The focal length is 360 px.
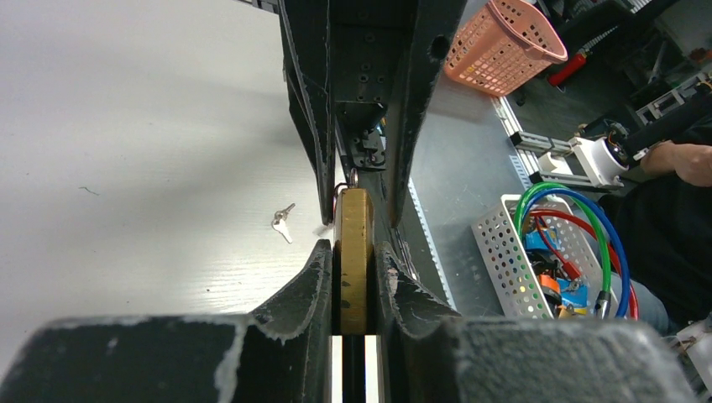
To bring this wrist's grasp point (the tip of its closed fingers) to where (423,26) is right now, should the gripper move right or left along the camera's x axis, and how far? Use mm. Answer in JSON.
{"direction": "right", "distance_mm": 27}

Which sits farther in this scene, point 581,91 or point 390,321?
point 581,91

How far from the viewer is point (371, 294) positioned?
122mm

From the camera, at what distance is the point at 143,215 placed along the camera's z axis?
14.58 inches

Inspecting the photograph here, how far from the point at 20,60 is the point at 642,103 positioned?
6284 millimetres

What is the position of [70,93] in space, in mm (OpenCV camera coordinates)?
(-314, -118, 388)

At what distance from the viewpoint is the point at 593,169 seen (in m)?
0.964

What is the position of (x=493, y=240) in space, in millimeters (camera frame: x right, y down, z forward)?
(215, 61, 592)

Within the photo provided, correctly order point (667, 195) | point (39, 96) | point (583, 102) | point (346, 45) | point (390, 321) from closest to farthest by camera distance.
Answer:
point (390, 321) → point (346, 45) → point (39, 96) → point (667, 195) → point (583, 102)

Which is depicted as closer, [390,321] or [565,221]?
[390,321]

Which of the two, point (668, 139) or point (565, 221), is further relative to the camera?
point (668, 139)

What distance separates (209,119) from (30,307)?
26.8cm

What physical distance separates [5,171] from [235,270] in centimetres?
22.3

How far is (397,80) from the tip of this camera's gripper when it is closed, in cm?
8.3

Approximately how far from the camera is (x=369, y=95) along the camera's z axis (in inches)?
7.99

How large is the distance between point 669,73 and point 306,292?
21.886ft

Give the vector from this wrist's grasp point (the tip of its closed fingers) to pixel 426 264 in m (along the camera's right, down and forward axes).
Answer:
(0.099, 0.074, 0.392)

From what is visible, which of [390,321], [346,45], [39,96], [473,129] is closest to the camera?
[390,321]

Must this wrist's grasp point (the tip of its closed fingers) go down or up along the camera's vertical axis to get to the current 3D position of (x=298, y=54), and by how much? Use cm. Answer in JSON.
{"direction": "up", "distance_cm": 7.9}

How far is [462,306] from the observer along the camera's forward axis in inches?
21.29

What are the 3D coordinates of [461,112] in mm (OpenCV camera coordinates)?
(224, -204, 814)

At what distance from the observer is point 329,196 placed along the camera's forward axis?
0.546ft

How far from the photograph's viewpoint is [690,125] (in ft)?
3.002

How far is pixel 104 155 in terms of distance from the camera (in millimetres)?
377

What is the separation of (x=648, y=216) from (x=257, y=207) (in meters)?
0.994

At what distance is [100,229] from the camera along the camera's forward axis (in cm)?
34.4

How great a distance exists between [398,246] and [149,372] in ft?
1.662
